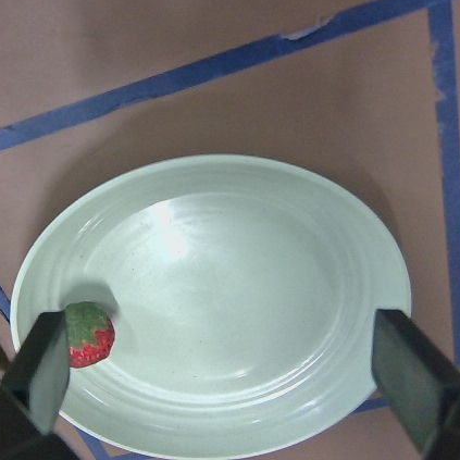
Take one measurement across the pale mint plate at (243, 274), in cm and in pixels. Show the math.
Actual size ≈ 19.1 cm
Edge pixels: (12, 307), (409, 307)
Size in pixels = 409 − 12 = 397 px
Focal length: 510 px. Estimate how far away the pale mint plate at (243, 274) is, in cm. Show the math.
Depth = focal length × actual size ÷ size in pixels = 510 × 19.1 ÷ 397 = 24.5 cm
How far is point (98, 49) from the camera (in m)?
0.208
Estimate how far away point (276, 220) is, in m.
0.239
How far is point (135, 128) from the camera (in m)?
0.225
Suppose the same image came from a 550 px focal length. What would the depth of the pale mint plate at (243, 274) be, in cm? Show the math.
Depth = focal length × actual size ÷ size in pixels = 550 × 19.1 ÷ 397 = 26.5 cm
